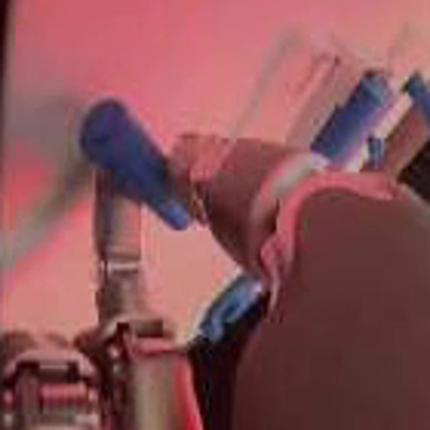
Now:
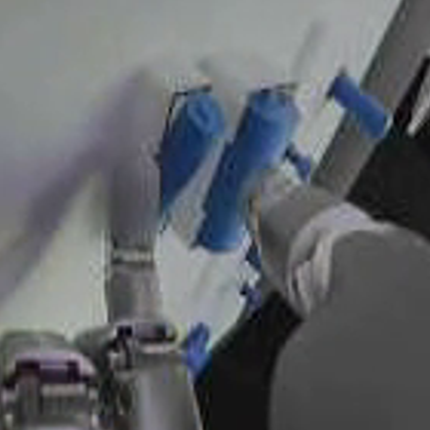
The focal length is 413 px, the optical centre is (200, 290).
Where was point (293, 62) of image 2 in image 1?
[387, 52]
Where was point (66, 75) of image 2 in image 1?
[255, 12]
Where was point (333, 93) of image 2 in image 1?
[407, 88]
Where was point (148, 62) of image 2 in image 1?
[303, 21]
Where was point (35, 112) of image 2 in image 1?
[229, 32]
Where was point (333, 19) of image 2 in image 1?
[421, 25]
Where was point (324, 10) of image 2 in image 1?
[416, 16]
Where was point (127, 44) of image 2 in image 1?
[295, 3]
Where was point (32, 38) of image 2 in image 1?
out of view
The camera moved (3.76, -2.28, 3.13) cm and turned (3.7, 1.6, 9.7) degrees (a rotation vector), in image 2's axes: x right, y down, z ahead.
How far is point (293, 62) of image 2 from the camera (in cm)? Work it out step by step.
Match in image 1: (387, 52)
Lens distortion: too large to triangulate
Estimated depth ≈ 19.2 cm
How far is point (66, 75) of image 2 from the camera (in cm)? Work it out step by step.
Match in image 1: (255, 12)
Lens distortion: too large to triangulate
Estimated depth ≈ 9.8 cm
